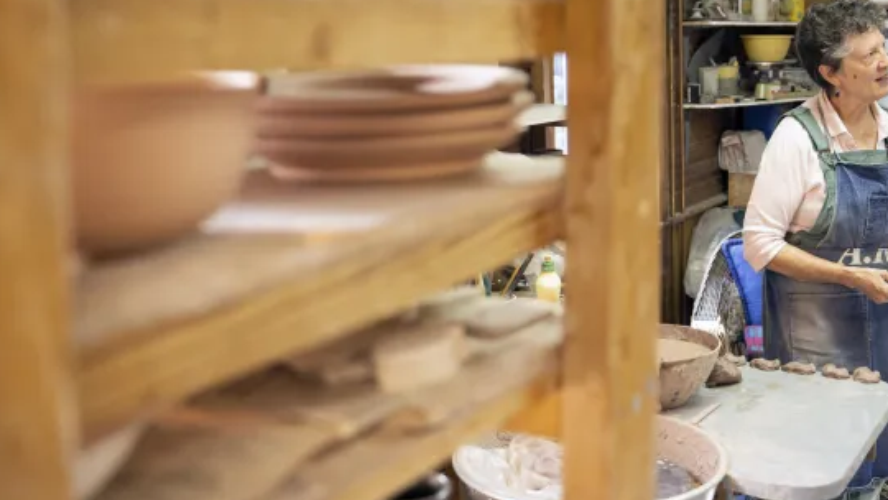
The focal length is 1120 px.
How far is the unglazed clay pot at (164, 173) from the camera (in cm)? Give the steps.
Endpoints: (71, 160), (247, 159)
Physical span ≈ 9.6 cm
Span in the image = √((247 - 71)² + (160 - 159)²) = 176 px
Depth = focal length × physical span / span in the image = 1120 × 9.6 / 176 = 61.1 cm
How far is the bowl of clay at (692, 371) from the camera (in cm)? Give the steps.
Endpoints: (675, 324), (675, 408)
Physical span ≈ 18.0 cm
Span in the image = 408 - 324 = 84 px
Depth = focal length × physical span / span in the image = 1120 × 18.0 / 84 = 240.0 cm
